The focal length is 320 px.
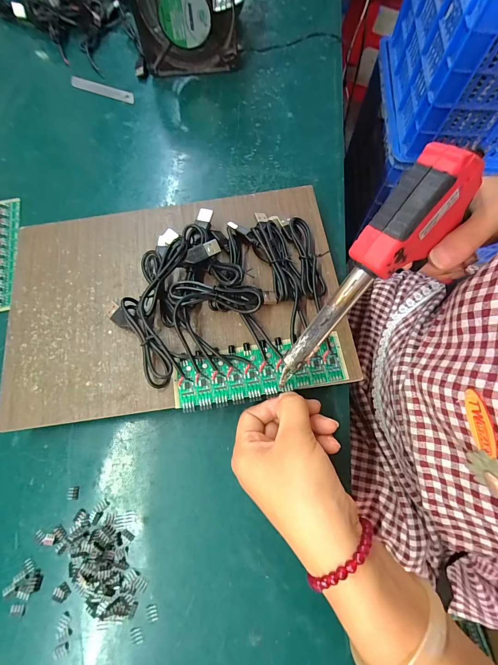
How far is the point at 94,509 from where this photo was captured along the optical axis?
0.855 feet

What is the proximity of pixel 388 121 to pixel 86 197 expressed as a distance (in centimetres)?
82.9

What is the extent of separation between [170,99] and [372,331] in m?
0.416

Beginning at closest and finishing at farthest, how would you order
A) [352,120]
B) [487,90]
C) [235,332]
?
[235,332] < [487,90] < [352,120]

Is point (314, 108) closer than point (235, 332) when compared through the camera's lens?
No

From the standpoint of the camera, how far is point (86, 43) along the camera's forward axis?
0.438 meters

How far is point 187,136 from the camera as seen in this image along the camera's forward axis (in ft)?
1.291

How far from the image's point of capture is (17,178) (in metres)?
0.374

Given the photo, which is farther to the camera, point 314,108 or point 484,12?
point 484,12

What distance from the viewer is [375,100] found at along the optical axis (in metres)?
0.944

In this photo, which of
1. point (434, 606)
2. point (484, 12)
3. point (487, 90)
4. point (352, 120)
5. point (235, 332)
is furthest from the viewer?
point (352, 120)

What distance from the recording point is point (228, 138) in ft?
1.281

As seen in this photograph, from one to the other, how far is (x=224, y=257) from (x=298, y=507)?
21.5 centimetres

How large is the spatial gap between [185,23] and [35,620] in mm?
604

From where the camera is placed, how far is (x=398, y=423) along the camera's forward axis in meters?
0.321

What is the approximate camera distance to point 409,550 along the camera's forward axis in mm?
323

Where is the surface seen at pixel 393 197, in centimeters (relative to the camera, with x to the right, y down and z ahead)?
(8.9, -8.3, 19.4)

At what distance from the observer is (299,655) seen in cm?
22.5

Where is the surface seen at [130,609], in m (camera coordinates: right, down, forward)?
(-0.089, 0.208, 0.237)

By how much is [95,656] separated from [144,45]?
62.4 cm

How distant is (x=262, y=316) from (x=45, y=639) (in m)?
0.295

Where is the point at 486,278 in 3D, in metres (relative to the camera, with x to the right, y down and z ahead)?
(0.158, -0.036, 0.209)

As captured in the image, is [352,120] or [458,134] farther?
[352,120]
